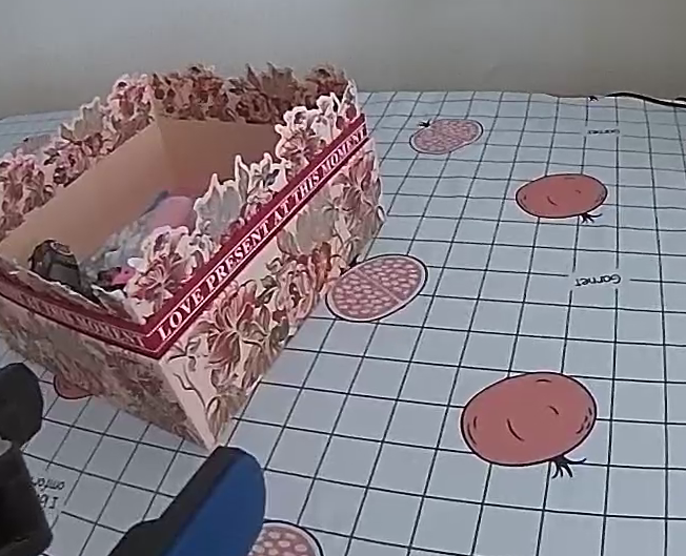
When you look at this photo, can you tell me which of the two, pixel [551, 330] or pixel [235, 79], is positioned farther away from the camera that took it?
pixel [235, 79]
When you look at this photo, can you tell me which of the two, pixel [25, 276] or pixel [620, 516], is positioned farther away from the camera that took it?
pixel [25, 276]
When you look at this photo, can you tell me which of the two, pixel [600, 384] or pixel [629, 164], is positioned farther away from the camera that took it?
pixel [629, 164]
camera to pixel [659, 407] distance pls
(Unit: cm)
31.0 cm
